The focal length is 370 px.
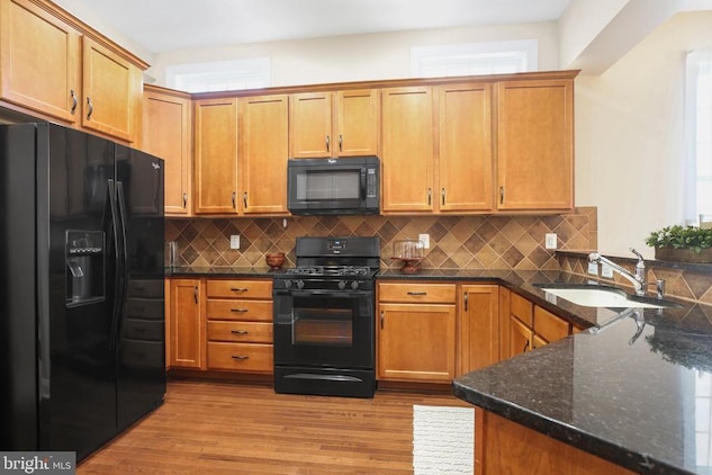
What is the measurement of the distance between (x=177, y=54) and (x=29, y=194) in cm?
243

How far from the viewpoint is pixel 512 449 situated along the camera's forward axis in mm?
669

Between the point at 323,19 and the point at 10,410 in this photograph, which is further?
the point at 323,19

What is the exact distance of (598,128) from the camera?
9.92 ft

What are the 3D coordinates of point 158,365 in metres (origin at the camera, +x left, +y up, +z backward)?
(1.35, -0.87, -2.52)

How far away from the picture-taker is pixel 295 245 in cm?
337

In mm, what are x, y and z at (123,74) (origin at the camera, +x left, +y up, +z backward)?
(1589, 1109, -2525)

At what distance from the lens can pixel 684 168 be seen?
2.93 metres

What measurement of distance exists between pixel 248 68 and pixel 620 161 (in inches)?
132

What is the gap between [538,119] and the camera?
2.81 metres

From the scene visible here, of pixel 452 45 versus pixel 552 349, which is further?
pixel 452 45

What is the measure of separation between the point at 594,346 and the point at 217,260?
125 inches

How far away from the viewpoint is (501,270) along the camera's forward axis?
305cm

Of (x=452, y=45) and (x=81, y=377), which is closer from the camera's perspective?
(x=81, y=377)

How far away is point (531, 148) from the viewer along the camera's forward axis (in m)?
2.81

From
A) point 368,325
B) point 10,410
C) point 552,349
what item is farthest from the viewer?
point 368,325

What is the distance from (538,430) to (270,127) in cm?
296

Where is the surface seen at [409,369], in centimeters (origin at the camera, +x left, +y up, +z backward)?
(-40, -98, -275)

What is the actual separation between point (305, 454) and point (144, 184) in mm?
1886

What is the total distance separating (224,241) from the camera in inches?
138

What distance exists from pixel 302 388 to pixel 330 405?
11.3 inches

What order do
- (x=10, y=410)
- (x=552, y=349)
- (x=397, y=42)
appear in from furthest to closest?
(x=397, y=42), (x=10, y=410), (x=552, y=349)

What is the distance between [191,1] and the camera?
9.28 feet
